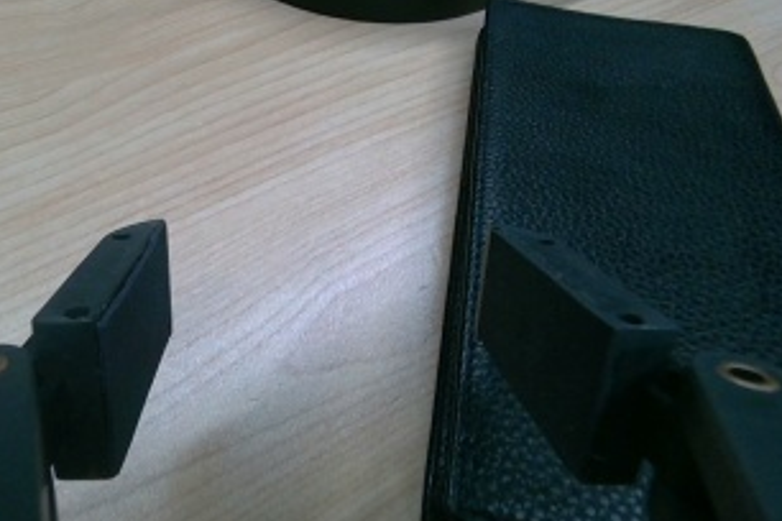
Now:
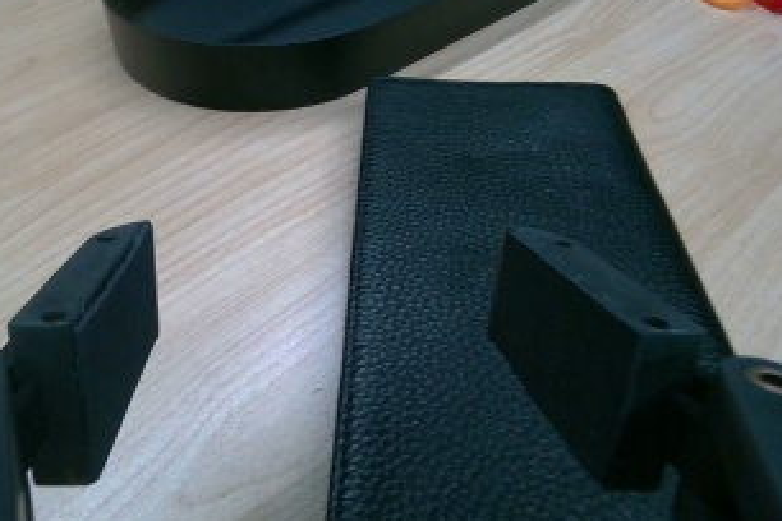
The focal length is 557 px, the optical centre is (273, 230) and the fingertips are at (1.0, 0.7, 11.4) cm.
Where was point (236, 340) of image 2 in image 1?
[342, 231]
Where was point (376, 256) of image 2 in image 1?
[500, 163]
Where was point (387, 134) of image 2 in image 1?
[508, 52]
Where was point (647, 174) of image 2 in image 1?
out of view
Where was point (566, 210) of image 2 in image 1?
[696, 146]
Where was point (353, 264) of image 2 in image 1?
[473, 169]
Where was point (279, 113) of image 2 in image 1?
[385, 26]
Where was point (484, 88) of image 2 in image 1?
[609, 22]
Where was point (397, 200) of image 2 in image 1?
[520, 114]
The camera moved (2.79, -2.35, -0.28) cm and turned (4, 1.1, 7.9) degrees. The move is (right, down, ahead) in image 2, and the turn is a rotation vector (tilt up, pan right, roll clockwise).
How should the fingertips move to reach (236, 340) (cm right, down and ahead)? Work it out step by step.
In image 1: (342, 231)
Lens distortion: small
Without the rotation = (342, 231) rotated by (-4, -1.1, -7.9) degrees = (333, 261)
Shift in x = 333 − 236 = 97 px
Pixels from centre = 333 − 273 = 60 px
Depth = (focal length × move right − pixels from centre × move ahead) ÷ shift = (557 × 2.79 − 60 × (-0.28)) ÷ 97 = (1554.03 − (-16.8)) ÷ 97 = 1570.83 ÷ 97 = 16.2 cm
Right of the camera = (x − centre x) × depth ÷ focal length = (236 − 273) × 16.2 ÷ 557 = -1.1 cm
Down from the camera = (y − centre y) × depth ÷ focal length = (340 − 230) × 16.2 ÷ 557 = 3.2 cm
Offset = (right, down, depth) − fingertips = (-1.1, 3.2, 16.2) − (1.0, 0.7, 11.4) = (-2.1, 2.5, 4.8) cm
Is that point where the fingertips would close? no
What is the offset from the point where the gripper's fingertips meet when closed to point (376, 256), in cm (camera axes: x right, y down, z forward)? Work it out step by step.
In image 1: (500, 163)
Lens distortion: small
Without the rotation = (500, 163) rotated by (-4, -1.1, -7.9) degrees = (477, 173)
Shift in x = 477 − 376 = 101 px
Pixels from centre = 477 − 273 = 204 px
Depth = (focal length × move right − pixels from centre × move ahead) ÷ shift = (557 × 2.79 − 204 × (-0.28)) ÷ 101 = (1554.03 − (-57.12)) ÷ 101 = 1611.15 ÷ 101 = 16.0 cm
Right of the camera = (x − centre x) × depth ÷ focal length = (376 − 273) × 16.0 ÷ 557 = 3.0 cm
Down from the camera = (y − centre y) × depth ÷ focal length = (256 − 230) × 16.0 ÷ 557 = 0.7 cm
Offset = (right, down, depth) − fingertips = (3.0, 0.7, 16.0) − (1.0, 0.7, 11.4) = (2.0, 0.0, 4.6) cm
Is that point where the fingertips would close? no
